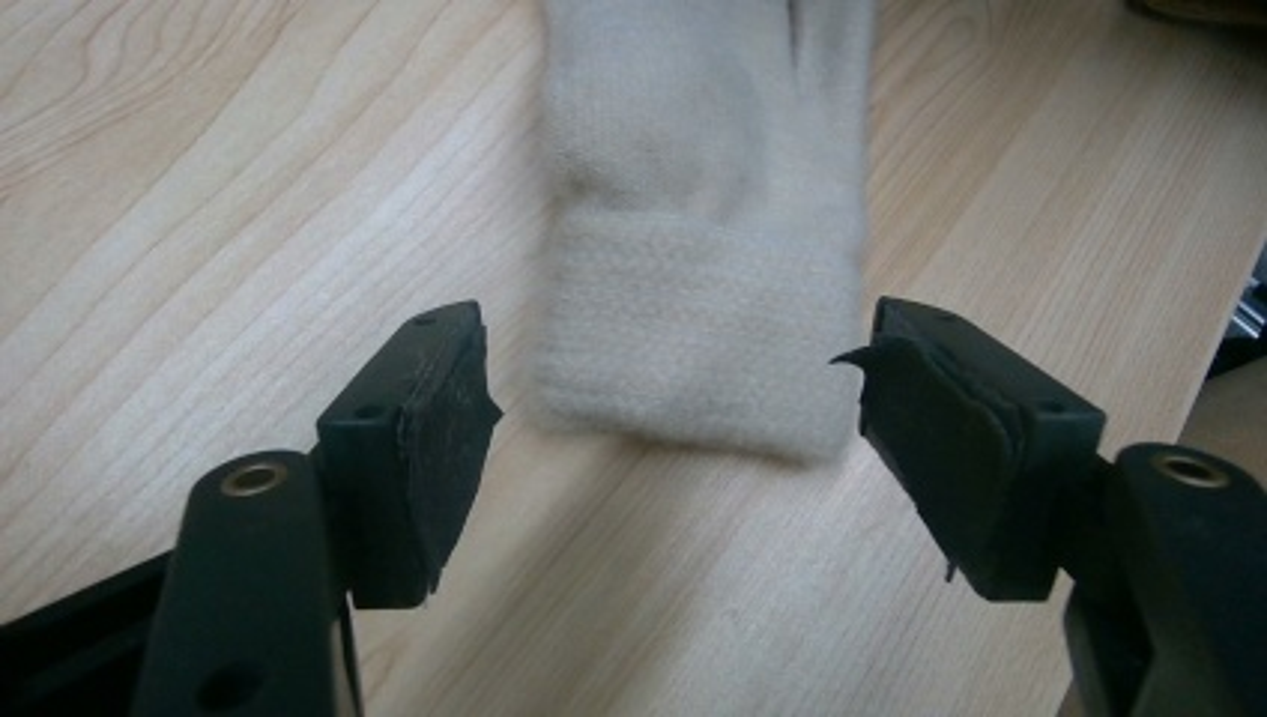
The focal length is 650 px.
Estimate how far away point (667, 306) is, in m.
0.163
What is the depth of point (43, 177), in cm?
14.8
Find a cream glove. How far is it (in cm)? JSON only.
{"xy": [706, 94], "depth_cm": 18.4}
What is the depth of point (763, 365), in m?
0.162
